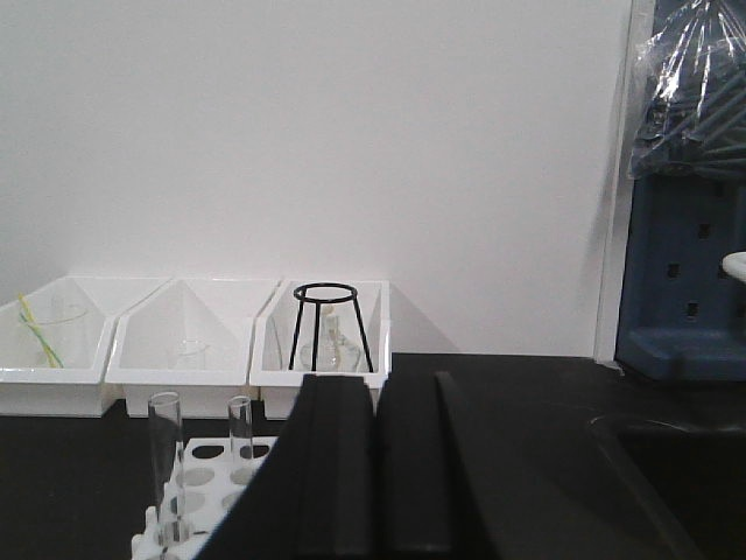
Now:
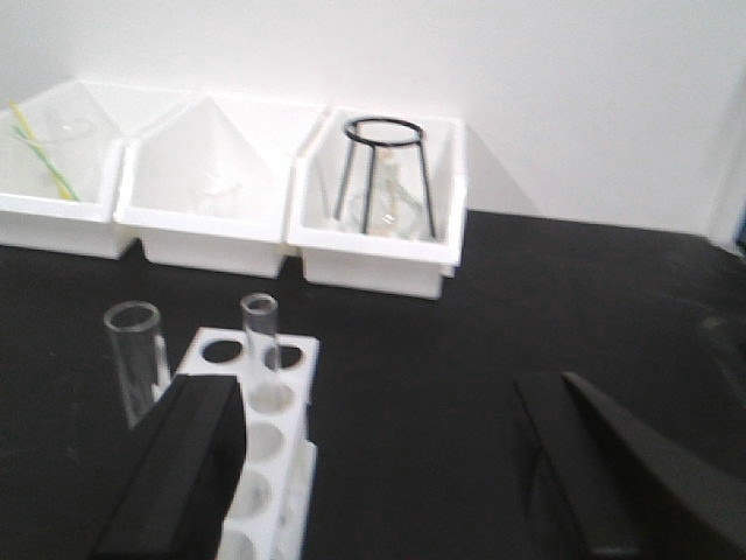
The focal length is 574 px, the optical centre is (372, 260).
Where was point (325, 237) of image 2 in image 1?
[281, 377]
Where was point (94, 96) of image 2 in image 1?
[82, 286]
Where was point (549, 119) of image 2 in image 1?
[453, 275]
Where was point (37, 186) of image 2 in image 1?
[33, 362]
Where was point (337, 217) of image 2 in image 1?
[290, 366]
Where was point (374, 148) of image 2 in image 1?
[318, 305]
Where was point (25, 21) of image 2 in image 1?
[26, 232]
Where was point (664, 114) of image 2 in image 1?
[538, 265]
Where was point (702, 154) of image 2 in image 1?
[573, 293]
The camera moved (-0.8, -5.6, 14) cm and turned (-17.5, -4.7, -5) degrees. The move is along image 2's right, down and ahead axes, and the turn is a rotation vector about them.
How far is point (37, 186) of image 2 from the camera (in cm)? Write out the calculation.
Match in image 1: (33, 362)
Lens distortion: small
Corrected for the turn = (33, 362) rotated by (17.5, 4.7, 5) degrees = (94, 158)
Parallax in x = 94 - 37 = 57 px
Pixels from centre = 94 - 372 = -278 px
Depth = (focal length * move right - pixels from centre * move ahead) / parallax = (574 * (-0.8) - (-278) * 14) / 57 = (-459.2 - (-3892)) / 57 = 3432.8 / 57 = 60.2 cm
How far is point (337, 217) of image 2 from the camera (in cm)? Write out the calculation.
Match in image 1: (290, 366)
Lens distortion: small
Corrected for the turn = (290, 366) rotated by (17.5, 4.7, 5) degrees = (337, 184)
Parallax in y = 184 - 217 = -33 px
Pixels from centre = 184 - 260 = -76 px
Depth = (focal length * move down - pixels from centre * move ahead) / parallax = (574 * (-5.6) - (-76) * 14) / (-33) = (-3214.4 - (-1064)) / (-33) = -2150.4 / (-33) = 65.2 cm
